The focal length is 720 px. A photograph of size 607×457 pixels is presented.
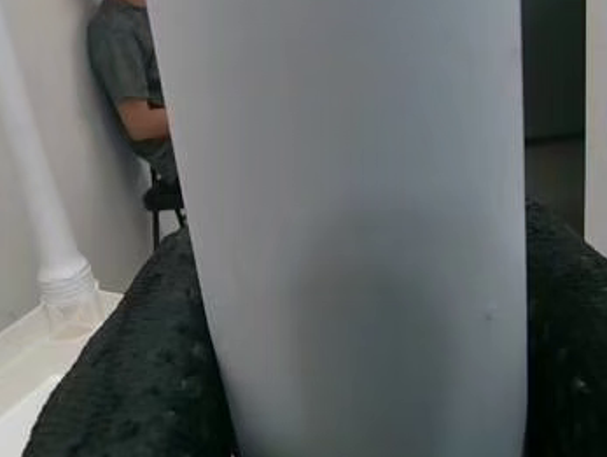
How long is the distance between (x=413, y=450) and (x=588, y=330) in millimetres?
19

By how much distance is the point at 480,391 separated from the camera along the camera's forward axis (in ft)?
0.20

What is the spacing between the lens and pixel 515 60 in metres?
0.06

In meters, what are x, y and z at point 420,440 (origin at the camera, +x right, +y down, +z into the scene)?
(0.010, 0.018, 0.062)

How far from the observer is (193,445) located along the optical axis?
0.06 m

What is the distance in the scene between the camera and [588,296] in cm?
6.7

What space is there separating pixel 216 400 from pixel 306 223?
0.79 inches

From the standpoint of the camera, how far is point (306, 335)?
0.06 m

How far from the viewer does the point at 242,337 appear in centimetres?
6.3

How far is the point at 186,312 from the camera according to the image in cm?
6.9

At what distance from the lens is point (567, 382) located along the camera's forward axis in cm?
6.2

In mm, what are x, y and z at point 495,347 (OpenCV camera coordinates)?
(17, 10, 62)

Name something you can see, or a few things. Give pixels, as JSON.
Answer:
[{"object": "person", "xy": [118, 34]}]

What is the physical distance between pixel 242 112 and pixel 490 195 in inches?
0.85
